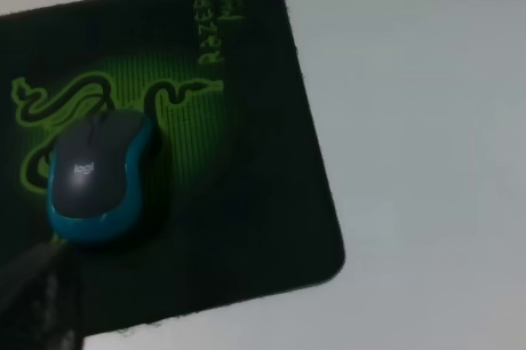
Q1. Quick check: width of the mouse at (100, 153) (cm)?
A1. 5.5 centimeters

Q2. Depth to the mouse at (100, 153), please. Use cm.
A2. 40.2 centimeters

